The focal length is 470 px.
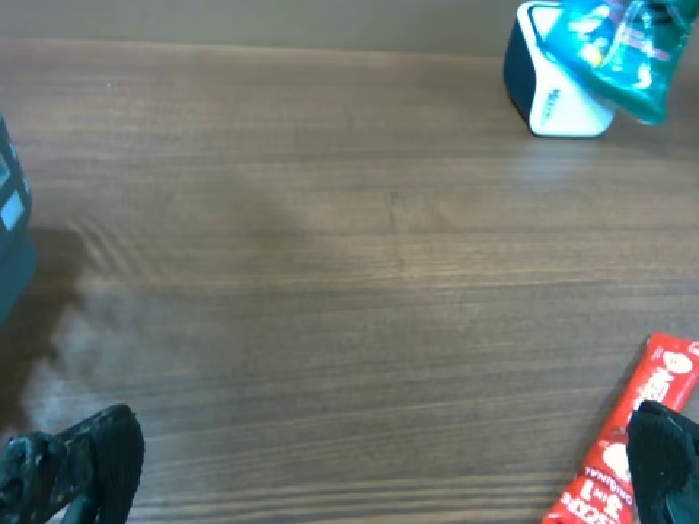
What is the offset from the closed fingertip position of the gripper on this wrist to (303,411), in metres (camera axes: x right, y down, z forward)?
(-0.030, 0.042, 0.147)

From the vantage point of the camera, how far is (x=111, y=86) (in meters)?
0.474

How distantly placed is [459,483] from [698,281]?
24.0cm

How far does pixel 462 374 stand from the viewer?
259mm

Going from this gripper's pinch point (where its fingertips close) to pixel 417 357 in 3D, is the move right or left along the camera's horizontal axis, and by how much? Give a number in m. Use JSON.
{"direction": "right", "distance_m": 0.032}

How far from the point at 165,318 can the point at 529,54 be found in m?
0.389

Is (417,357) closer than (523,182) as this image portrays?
Yes

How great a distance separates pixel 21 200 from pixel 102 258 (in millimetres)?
56

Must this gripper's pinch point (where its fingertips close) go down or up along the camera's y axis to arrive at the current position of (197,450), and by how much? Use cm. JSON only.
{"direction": "down", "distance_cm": 5.4}

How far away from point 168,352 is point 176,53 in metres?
0.402

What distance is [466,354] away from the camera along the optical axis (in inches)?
10.57

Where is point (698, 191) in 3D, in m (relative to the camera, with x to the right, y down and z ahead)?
(0.314, -0.064, 0.398)

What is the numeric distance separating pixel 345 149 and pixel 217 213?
131 mm

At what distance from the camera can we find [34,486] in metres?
0.070

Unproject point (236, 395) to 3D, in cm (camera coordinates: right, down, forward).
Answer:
(-5.7, 6.8, 24.7)

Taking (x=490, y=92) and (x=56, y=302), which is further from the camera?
(x=490, y=92)

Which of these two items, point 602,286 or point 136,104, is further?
point 136,104

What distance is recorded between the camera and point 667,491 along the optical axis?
0.074m

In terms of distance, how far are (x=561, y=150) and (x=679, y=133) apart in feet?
0.517

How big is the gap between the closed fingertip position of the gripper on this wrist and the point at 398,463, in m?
0.144

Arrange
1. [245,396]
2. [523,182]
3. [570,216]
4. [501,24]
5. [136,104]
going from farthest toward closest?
[501,24] → [136,104] → [523,182] → [570,216] → [245,396]

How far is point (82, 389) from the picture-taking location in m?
0.246

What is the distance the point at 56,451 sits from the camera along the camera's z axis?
75 mm

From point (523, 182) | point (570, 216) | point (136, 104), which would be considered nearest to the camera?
point (570, 216)

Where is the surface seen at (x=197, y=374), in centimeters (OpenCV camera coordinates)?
(-7.9, 5.9, 25.4)

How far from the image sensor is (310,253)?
0.322 meters

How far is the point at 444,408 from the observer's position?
9.62 inches
